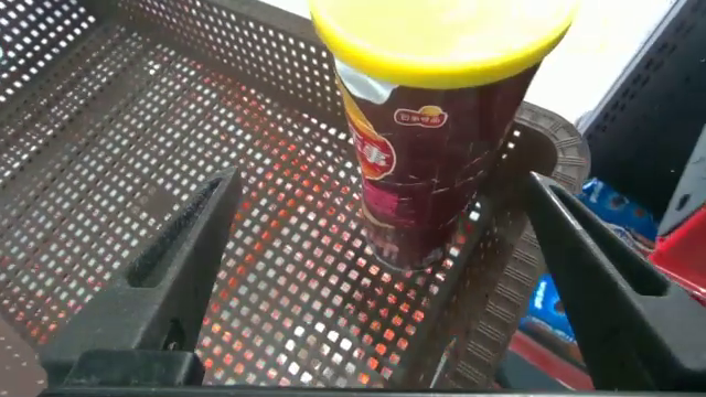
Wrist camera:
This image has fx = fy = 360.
The spot at <356, 215> closer than the spot at <420, 34>?
No
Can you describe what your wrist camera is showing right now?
My two dark gripper fingers reach in from the lower part of the view toward a dark red container with a yellow lid. It stands in a corner of a brown basket with many small holes. To the right, outside the basket, there are some blue packages and something red.
Is the spot at <350, 342> or the spot at <373, 115> the nearer one?
The spot at <373, 115>
i need the depth for the can @ <442, 165>
11.7 centimetres
The can @ <442, 165> to the spot at <420, 34>, how far?
4.7 centimetres
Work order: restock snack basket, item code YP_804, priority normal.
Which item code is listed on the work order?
Item code YP_804.
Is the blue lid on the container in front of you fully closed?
The container's lid is yellow, not blue, and it appears to be on.
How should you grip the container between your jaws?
Close the jaws gently and evenly around its sides so that you don't crush it or knock the lid off.
